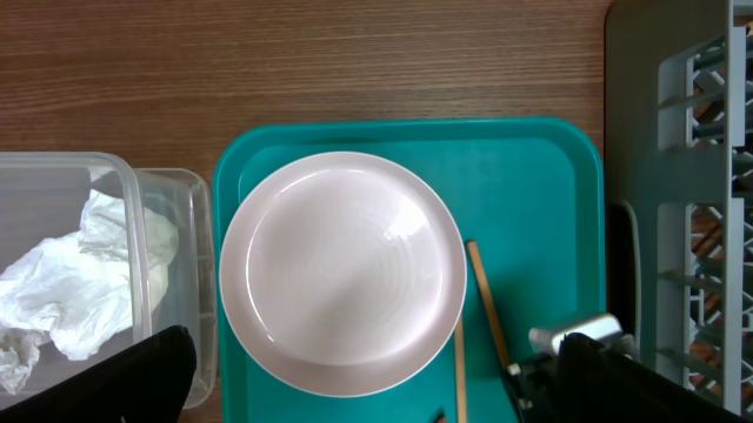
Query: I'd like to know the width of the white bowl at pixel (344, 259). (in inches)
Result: 7.3in
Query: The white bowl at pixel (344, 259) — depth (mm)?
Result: 305mm
